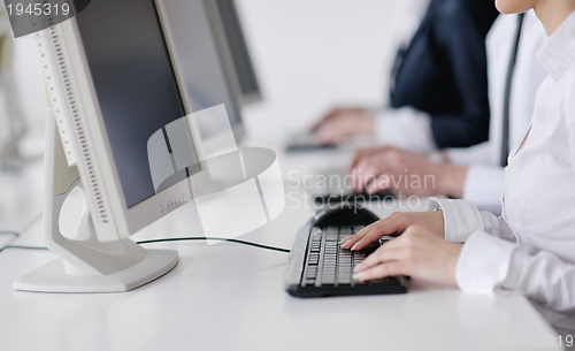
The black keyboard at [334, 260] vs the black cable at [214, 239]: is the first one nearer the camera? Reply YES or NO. YES
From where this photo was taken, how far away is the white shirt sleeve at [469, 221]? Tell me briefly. Approximately 108.2 cm.
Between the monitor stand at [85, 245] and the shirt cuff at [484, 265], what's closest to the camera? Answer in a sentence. The closer one is the shirt cuff.
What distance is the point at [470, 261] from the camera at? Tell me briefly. Depth: 90.7 cm.
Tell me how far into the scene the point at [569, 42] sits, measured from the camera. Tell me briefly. 95.4 cm.
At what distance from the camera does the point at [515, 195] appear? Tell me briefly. Somewhere near 100.1 cm.
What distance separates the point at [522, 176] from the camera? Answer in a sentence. The point at [522, 176] sits about 99.5 cm away.
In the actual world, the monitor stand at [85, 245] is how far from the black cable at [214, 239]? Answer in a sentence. I get 21.9 cm.
